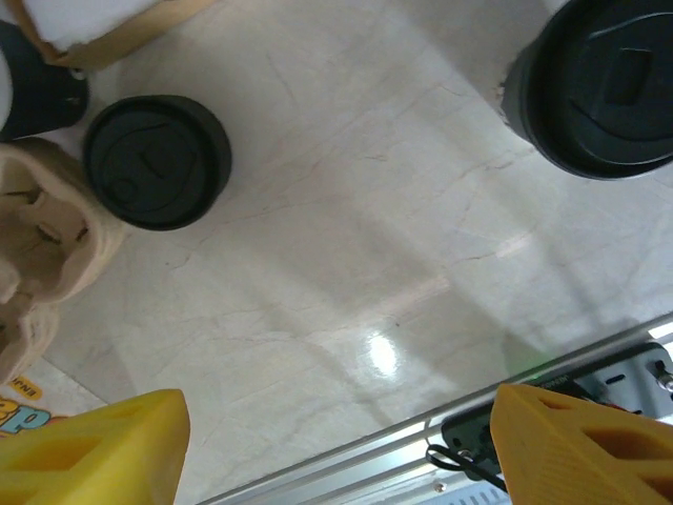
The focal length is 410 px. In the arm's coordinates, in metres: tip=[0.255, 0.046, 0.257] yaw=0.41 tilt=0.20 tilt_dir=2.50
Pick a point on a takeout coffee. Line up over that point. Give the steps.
Takeout coffee: pixel (610, 84)
Where the gripper would land: (366, 209)
Gap right in the image ≈ 0.106 m
Gap up in the image ≈ 0.078 m
Image right, in the arm's axes = (cos(yaw), sin(yaw)) = (cos(0.41), sin(0.41)) = (0.917, 0.399)
Image up, in the arm's axes = (-sin(yaw), cos(yaw)) = (-0.399, 0.917)
Move = gap right × image right + gap up × image up = 0.106 × (0.917, 0.399) + 0.078 × (-0.399, 0.917) = (0.066, 0.114) m
Target = tip + move = (0.255, 0.046) + (0.066, 0.114) = (0.321, 0.160) m
Length of the move = √(0.066² + 0.114²) = 0.132 m
Lined up already (within 0.02 m)? 0.132 ≥ 0.02, so no
